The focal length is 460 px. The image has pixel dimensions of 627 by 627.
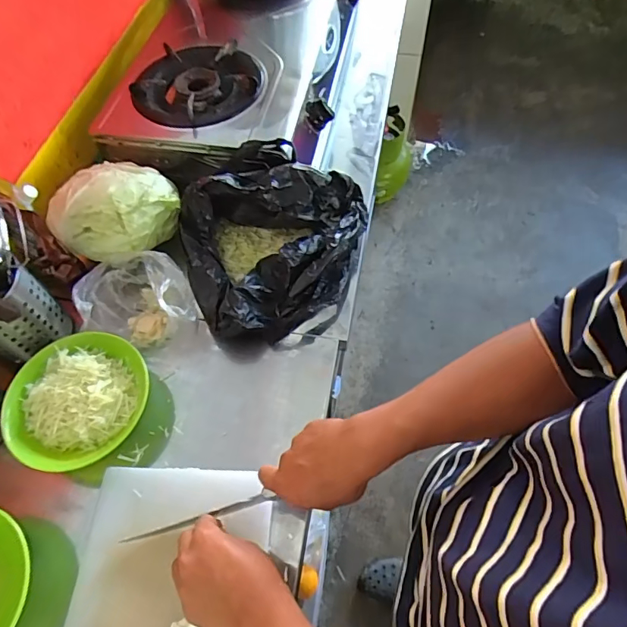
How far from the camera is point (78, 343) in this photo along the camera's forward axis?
60.4cm

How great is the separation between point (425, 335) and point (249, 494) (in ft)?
3.603

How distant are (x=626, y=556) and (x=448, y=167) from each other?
1.828 meters

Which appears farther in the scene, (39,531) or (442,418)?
(39,531)

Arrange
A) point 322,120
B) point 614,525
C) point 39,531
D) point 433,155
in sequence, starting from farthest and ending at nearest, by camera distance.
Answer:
point 433,155
point 322,120
point 39,531
point 614,525

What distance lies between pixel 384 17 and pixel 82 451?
109.1 cm

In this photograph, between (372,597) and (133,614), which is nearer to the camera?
(133,614)

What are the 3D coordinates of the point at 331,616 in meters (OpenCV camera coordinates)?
(0.044, 0.729, 1.119)

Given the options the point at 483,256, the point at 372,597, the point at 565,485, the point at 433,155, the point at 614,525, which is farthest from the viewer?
the point at 433,155

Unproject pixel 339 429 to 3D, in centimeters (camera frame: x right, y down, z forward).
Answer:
(2.5, 11.2, 44.7)

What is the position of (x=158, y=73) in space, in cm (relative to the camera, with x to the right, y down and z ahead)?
(-25.3, -38.9, 75.3)

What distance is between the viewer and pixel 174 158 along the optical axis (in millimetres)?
752

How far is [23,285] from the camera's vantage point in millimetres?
581

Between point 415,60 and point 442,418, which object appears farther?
point 415,60

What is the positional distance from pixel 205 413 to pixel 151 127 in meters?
0.458

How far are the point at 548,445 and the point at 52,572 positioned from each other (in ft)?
1.901

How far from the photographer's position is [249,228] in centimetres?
71.9

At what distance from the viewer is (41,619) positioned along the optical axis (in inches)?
20.74

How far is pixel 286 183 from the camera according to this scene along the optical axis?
65.7 cm

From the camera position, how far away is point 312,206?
0.684m

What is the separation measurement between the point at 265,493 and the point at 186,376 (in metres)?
0.211

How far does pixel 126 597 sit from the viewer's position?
0.499 m

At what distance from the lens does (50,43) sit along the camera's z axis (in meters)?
0.810
